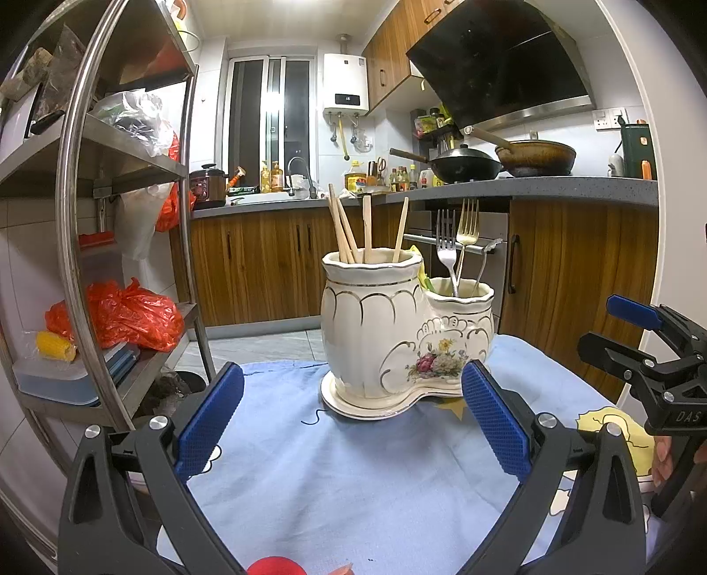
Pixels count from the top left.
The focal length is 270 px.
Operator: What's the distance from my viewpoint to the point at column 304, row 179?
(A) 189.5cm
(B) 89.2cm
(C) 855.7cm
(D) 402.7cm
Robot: A
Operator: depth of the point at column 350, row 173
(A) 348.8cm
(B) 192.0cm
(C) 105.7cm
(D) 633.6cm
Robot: B
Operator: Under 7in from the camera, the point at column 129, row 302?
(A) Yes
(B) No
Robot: B
